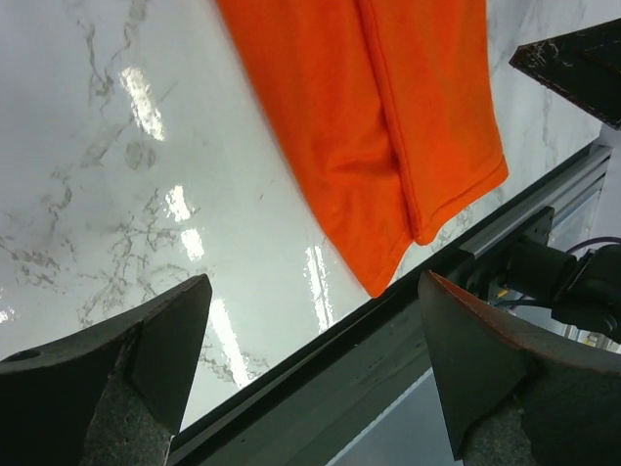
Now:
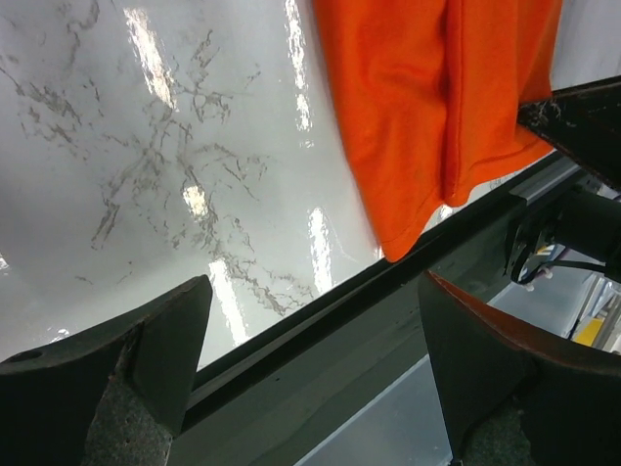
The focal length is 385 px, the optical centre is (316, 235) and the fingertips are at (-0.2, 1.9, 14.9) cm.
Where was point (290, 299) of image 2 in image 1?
[248, 371]
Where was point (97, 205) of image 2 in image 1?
[74, 323]
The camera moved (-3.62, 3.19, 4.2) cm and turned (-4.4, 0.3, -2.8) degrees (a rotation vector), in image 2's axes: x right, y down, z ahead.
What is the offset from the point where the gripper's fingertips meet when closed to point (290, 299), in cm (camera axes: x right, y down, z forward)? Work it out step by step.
Match in image 1: (248, 371)
Lens distortion: small
With the camera's turn undone = (248, 371) rotated by (4.4, -0.3, 2.8) degrees = (242, 335)
Parallax in x = 242 - 290 = -48 px
Pixels from centre = 242 - 316 = -74 px
Depth = (focal length * move right - pixels from centre * move ahead) / parallax = (385 * (-3.62) - (-74) * 4.2) / (-48) = (-1393.7 - (-310.8)) / (-48) = -1082.9 / (-48) = 22.6 cm
Right of the camera = (x - centre x) * depth / focal length = (290 - 316) * 22.6 / 385 = -1.5 cm
Down from the camera = (y - centre y) * depth / focal length = (299 - 235) * 22.6 / 385 = 3.8 cm
Offset = (right, down, depth) - fingertips = (-1.5, 3.8, 22.6) - (-0.2, 1.9, 14.9) = (-1.3, 1.9, 7.7) cm
Between the fingers? no
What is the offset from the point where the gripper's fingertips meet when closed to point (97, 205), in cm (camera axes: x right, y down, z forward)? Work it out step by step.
Match in image 1: (74, 323)
Lens distortion: small
With the camera's turn undone = (74, 323) rotated by (4.4, -0.3, 2.8) degrees = (71, 281)
Parallax in y = 281 - 205 = 76 px
Pixels from centre = 281 - 235 = 46 px
Depth = (focal length * move down - pixels from centre * move ahead) / parallax = (385 * 3.19 - 46 * 4.2) / 76 = (1228.15 - 193.2) / 76 = 1034.95 / 76 = 13.6 cm
Right of the camera = (x - centre x) * depth / focal length = (97 - 316) * 13.6 / 385 = -7.7 cm
Down from the camera = (y - centre y) * depth / focal length = (205 - 235) * 13.6 / 385 = -1.1 cm
Offset = (right, down, depth) - fingertips = (-7.7, -1.1, 13.6) - (-0.2, 1.9, 14.9) = (-7.5, -3.0, -1.3) cm
Between the fingers? no
